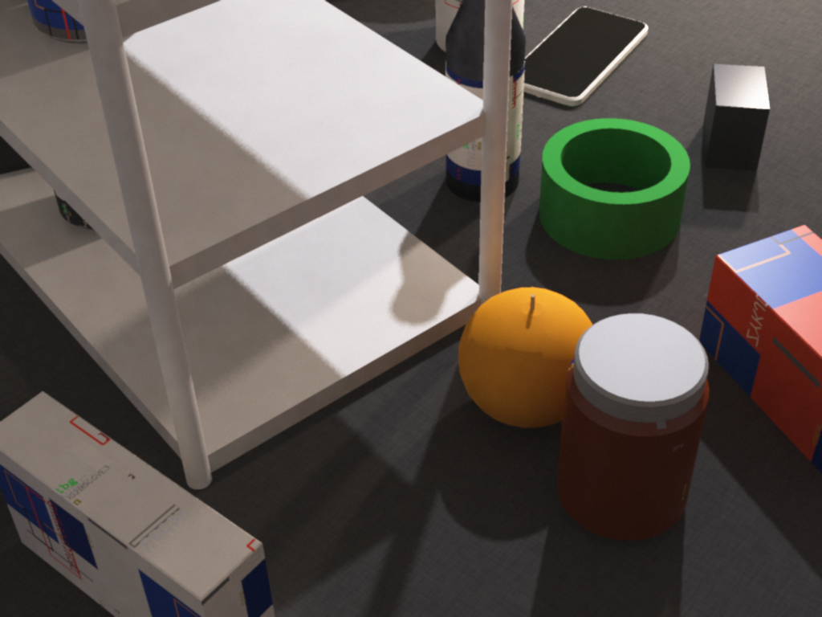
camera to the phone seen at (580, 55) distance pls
40.1in
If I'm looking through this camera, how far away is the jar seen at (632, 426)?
23.6in
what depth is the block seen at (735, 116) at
34.6in
